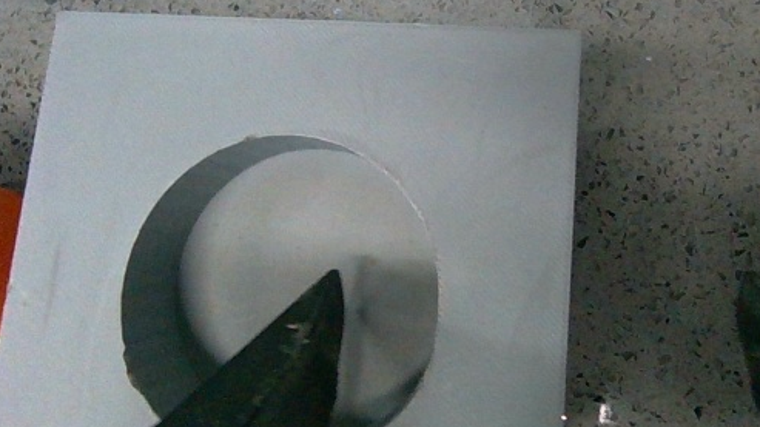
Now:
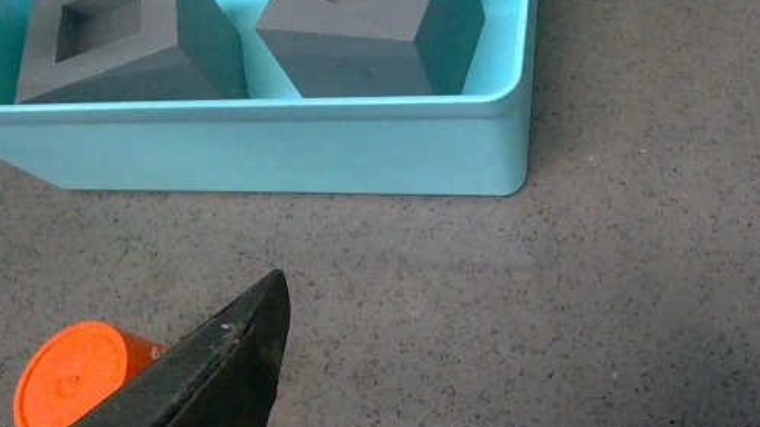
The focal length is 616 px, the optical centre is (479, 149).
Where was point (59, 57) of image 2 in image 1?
out of view
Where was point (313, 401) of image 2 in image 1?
hidden
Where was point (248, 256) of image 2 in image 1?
[65, 6]
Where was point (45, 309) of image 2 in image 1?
out of view
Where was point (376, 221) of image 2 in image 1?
out of view
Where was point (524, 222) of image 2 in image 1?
out of view
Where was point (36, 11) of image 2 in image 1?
out of view
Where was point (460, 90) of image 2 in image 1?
out of view
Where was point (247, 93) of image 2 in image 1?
out of view
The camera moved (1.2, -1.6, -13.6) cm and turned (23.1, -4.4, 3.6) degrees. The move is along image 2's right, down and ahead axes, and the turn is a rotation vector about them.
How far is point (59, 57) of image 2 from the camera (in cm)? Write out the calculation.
Same point in image 1: out of view, so can't triangulate
Estimated depth ≈ 32.8 cm
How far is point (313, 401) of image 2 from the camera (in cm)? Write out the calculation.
Same point in image 1: hidden, so can't triangulate
Estimated depth ≈ 28.9 cm
